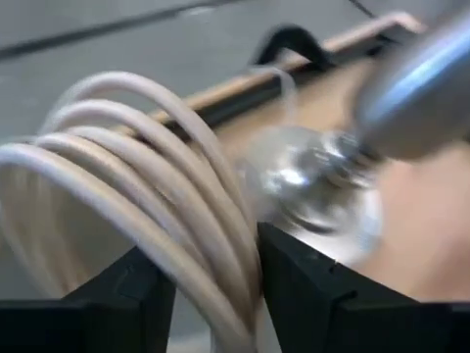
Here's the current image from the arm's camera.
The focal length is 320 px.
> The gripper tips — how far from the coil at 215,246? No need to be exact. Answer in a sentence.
The coil at 215,246 is 3 centimetres away.
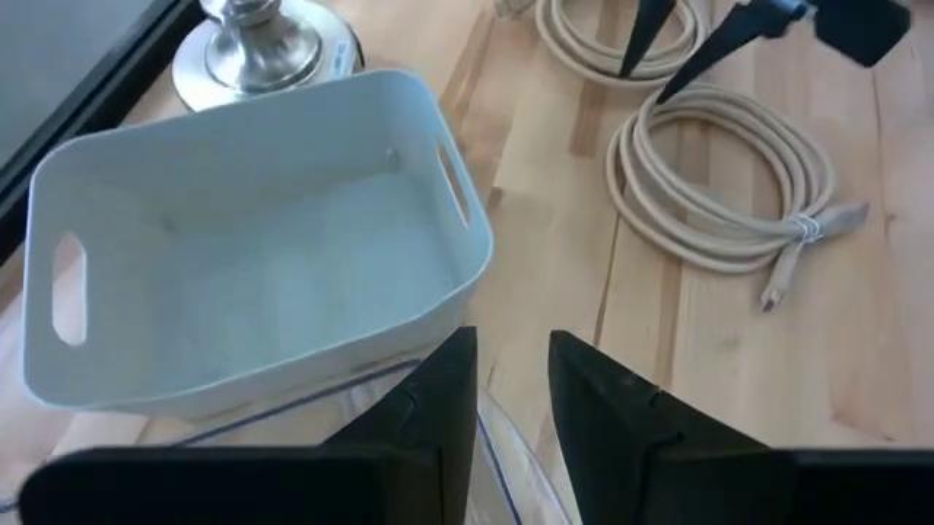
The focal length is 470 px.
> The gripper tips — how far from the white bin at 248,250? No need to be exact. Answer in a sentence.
The white bin at 248,250 is 26 centimetres away.
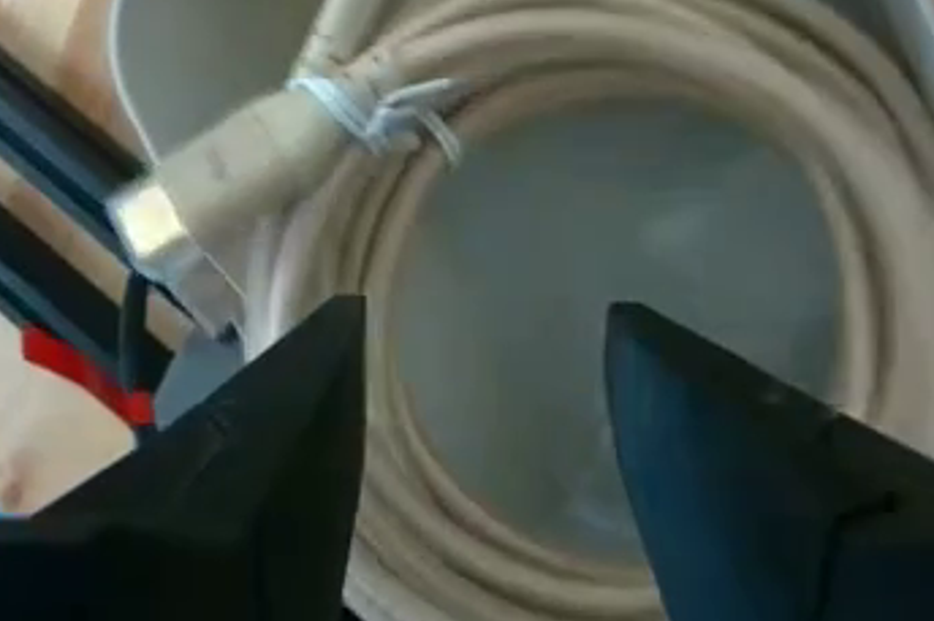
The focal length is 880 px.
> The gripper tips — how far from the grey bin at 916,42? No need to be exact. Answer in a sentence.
The grey bin at 916,42 is 14 centimetres away.
